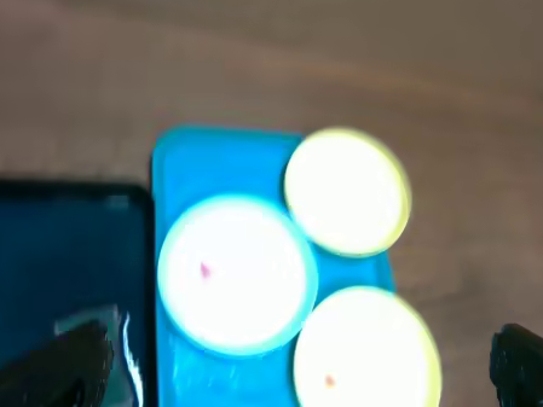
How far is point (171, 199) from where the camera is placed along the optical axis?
0.48 meters

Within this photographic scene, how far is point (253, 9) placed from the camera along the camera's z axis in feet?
1.95

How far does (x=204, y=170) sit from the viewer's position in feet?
1.67

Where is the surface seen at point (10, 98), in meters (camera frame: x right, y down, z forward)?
(-0.297, -0.120, 0.470)

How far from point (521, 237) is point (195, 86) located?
2.001ft

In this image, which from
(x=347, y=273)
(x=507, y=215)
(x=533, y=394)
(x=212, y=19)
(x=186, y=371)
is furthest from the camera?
(x=507, y=215)

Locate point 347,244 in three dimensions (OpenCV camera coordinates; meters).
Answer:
(0.103, 0.055, 0.524)

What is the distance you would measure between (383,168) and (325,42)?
0.26m

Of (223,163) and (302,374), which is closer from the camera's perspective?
(302,374)

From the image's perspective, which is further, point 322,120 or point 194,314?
point 322,120

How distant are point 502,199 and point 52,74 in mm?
735

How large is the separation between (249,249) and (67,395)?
40.1 cm

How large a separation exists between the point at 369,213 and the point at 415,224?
0.09m

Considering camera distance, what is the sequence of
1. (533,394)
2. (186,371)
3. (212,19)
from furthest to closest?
(212,19) → (186,371) → (533,394)

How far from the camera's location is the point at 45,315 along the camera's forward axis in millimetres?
395

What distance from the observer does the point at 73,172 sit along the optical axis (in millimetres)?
459

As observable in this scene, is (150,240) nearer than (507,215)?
Yes

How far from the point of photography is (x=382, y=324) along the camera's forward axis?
49.8 cm

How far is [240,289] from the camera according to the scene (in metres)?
0.46

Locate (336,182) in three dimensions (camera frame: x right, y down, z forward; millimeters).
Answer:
(95, -30, 562)

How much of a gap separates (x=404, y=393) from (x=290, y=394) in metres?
0.15

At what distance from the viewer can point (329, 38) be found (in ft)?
2.18

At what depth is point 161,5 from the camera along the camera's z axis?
57.6 centimetres
